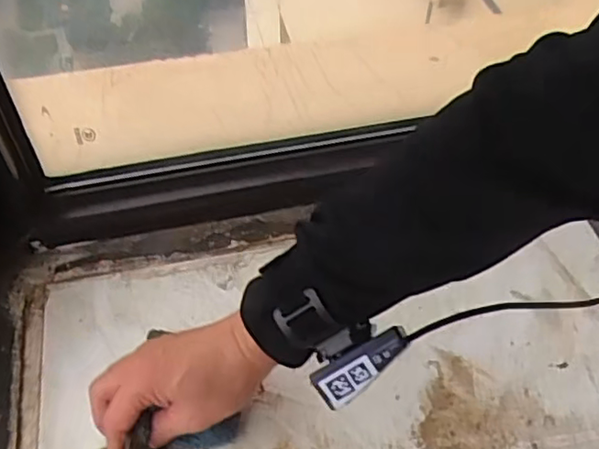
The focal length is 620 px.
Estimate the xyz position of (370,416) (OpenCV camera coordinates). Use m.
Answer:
(0.056, 0.152, 0.492)

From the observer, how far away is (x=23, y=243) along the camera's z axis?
0.566m

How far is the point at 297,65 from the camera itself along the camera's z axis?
30.75 inches

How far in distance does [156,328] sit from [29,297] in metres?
0.127

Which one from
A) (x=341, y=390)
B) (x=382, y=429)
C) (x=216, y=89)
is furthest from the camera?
(x=216, y=89)

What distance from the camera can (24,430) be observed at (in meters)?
0.480

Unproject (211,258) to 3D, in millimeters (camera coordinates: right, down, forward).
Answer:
(-82, 32, 584)

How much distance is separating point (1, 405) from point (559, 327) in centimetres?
46.5

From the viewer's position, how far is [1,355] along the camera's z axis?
1.691 ft

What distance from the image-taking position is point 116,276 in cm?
57.2

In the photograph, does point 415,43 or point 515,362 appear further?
point 415,43

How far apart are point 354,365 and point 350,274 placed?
0.068 meters

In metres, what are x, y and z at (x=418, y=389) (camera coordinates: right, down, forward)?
(0.096, 0.134, 0.505)

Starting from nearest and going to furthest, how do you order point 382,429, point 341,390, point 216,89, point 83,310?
point 341,390
point 382,429
point 83,310
point 216,89

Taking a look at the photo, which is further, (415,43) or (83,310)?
(415,43)

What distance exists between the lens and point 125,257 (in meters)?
0.583

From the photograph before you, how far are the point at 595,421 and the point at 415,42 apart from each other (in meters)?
0.497

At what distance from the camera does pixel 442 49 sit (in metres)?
0.796

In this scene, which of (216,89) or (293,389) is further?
(216,89)

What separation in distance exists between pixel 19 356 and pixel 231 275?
0.190 meters

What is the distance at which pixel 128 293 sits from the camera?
0.560m

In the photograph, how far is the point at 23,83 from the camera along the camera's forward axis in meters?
0.751

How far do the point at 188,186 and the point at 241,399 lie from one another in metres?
0.231
